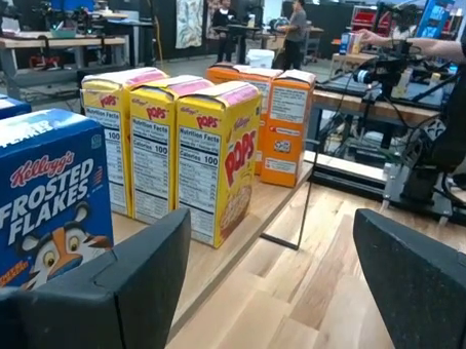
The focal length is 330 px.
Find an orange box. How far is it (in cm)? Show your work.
Pixel: (293, 85)
Opposite edges: (267, 124), (305, 130)
Span in pixels = √((305 − 267)² + (130 − 124)²) = 38 px
True span ≈ 4.3 cm
Depth = focal length × true span ÷ span in pixels = 330 × 4.3 ÷ 38 = 37.3 cm
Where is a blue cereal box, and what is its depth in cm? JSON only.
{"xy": [12, 189], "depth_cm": 14.2}
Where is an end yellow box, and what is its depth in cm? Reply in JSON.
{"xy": [106, 87], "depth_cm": 26.6}
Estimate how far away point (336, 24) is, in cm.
500.6
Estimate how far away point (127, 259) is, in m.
0.07
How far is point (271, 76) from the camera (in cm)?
37.2
